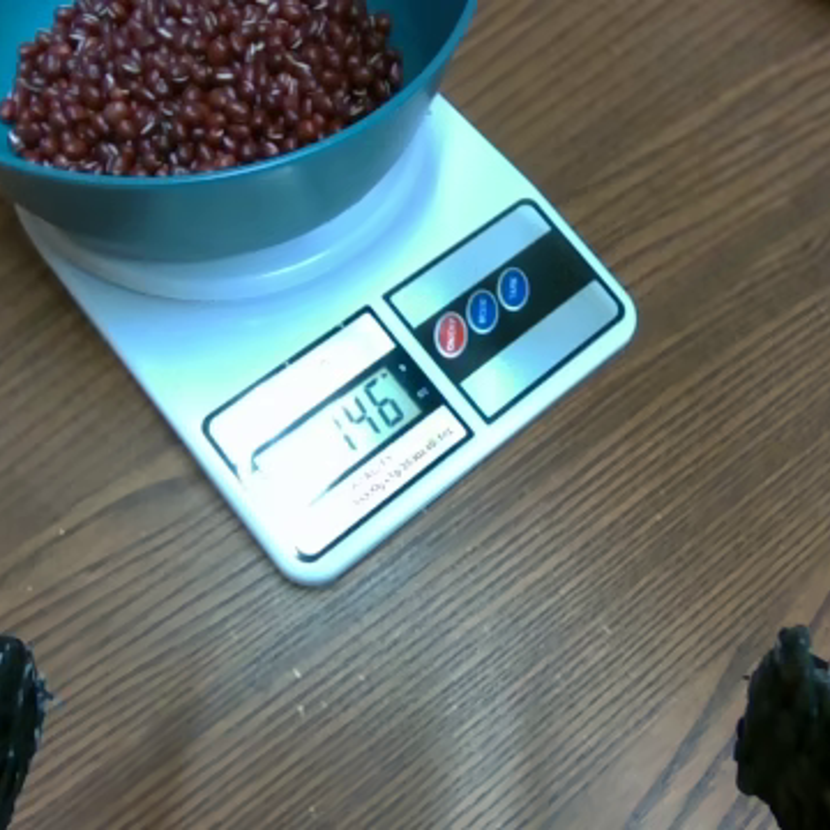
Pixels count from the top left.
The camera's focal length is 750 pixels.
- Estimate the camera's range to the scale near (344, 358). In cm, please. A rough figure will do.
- 24 centimetres
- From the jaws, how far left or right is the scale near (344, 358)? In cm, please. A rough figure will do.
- 2 centimetres to the left
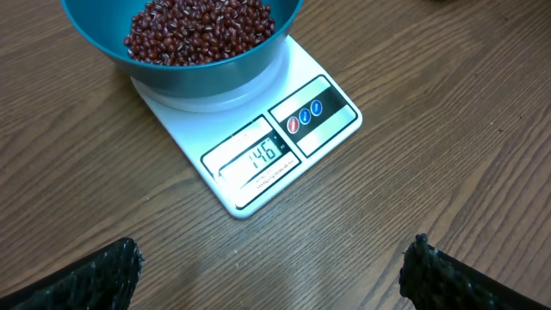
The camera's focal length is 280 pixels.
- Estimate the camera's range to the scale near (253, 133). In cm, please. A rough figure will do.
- 24 centimetres
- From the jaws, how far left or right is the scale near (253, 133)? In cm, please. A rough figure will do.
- 2 centimetres to the left
